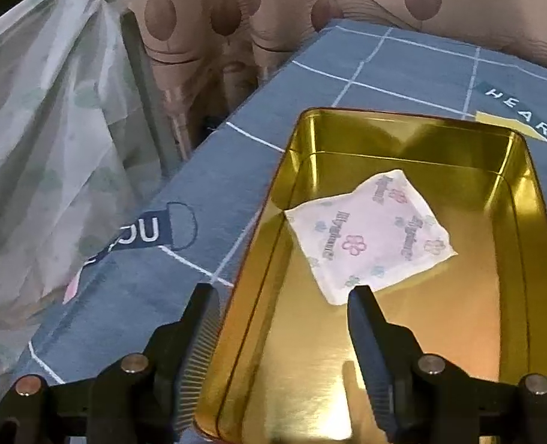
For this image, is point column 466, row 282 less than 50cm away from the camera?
yes
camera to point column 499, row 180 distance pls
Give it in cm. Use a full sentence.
The z-distance from the camera to point column 499, row 180 is 25.8cm.
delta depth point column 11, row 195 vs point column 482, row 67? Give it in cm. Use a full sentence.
Point column 11, row 195 is farther from the camera than point column 482, row 67 by 15.9cm.
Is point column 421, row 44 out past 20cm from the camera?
yes
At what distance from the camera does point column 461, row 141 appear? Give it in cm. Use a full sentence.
The estimated depth of point column 461, row 141 from the camera is 25.4cm.
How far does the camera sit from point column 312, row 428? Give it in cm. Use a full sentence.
The photo places point column 312, row 428 at a depth of 18.2cm.
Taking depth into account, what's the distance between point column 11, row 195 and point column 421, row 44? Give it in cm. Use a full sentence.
The distance from point column 11, row 195 to point column 421, row 44 is 68.9cm.
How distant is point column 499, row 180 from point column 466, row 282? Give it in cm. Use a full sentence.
Between point column 466, row 282 and point column 499, row 180, the distance is 10.2cm.
